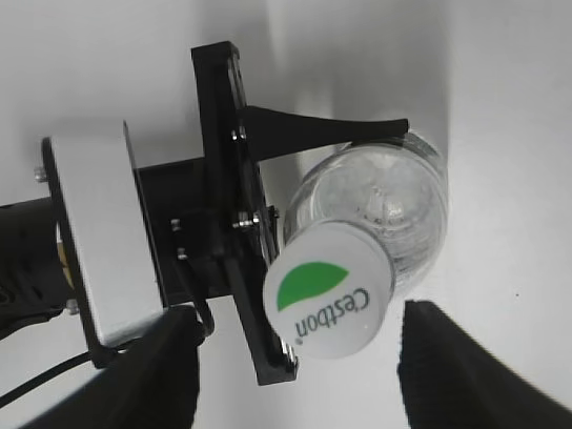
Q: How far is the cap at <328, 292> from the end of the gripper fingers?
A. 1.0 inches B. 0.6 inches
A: B. 0.6 inches
